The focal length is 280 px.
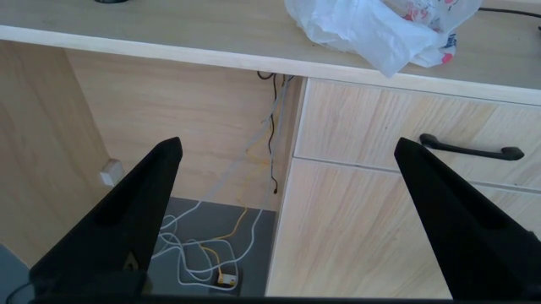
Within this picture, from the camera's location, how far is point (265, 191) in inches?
44.88

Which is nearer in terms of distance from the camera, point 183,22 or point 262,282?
point 183,22

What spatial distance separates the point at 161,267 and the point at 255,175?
0.50 m

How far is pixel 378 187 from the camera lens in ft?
1.27

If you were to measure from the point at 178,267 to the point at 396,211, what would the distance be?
886 millimetres

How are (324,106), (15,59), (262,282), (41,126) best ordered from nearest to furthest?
(324,106) < (15,59) < (41,126) < (262,282)

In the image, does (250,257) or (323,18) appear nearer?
(323,18)

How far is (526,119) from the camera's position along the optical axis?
0.947ft

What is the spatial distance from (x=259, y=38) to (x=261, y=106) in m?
0.57

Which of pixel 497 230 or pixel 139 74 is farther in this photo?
pixel 139 74

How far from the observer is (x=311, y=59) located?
285 mm

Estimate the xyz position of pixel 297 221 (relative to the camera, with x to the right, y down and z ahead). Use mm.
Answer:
(47, 110, 468)

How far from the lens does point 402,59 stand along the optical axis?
0.841ft

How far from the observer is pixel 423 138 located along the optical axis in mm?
318

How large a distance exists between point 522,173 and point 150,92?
925mm

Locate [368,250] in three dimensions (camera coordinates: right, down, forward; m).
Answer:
(0.180, 0.171, 0.501)

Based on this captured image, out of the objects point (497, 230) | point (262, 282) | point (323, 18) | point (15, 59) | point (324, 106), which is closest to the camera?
point (497, 230)

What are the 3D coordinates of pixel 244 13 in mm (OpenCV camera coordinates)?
(-33, -187, 358)

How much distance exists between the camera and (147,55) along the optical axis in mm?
300

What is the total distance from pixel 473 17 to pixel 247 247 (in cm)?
98.0

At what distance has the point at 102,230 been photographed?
0.07m

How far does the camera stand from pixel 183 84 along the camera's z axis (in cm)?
86.0

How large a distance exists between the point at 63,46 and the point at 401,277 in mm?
668
